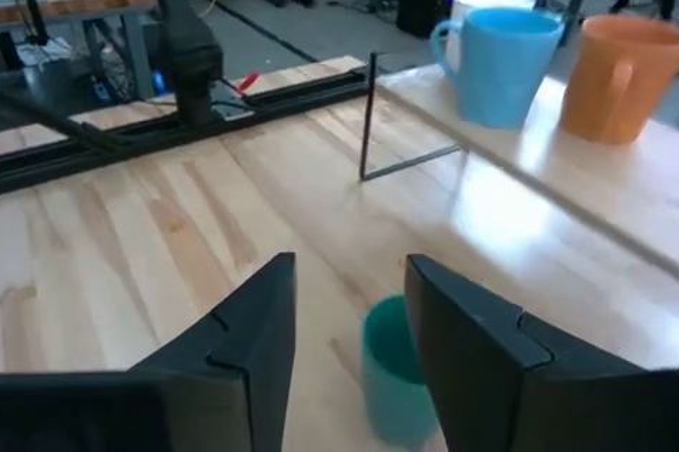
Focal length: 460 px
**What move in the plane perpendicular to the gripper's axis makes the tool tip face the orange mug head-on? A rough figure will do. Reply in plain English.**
Needs 25 cm right and 4 cm up to point at the orange mug.

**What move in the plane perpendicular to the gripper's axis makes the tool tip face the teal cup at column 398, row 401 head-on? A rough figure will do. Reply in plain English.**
Needs 4 cm right and 17 cm down to point at the teal cup at column 398, row 401.

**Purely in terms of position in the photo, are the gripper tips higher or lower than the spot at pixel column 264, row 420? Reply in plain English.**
The gripper tips are higher in the photo.

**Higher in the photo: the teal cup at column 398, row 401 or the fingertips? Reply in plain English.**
The fingertips are higher in the photo.

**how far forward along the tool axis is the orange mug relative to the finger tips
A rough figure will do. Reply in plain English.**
About 29 cm, forward only.

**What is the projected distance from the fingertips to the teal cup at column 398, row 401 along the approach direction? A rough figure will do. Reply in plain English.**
Approx. 13 cm.

